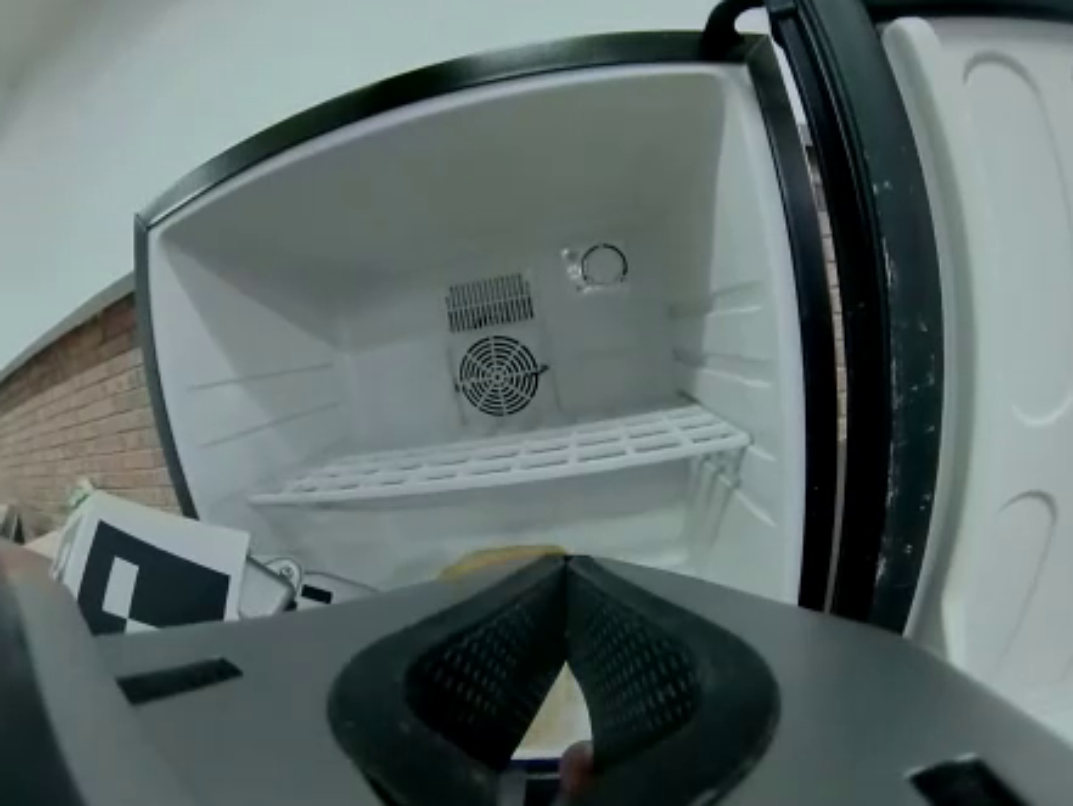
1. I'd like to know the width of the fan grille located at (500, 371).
Somewhere near 83 millimeters.
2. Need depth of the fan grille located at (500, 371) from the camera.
Maybe 371 millimeters.
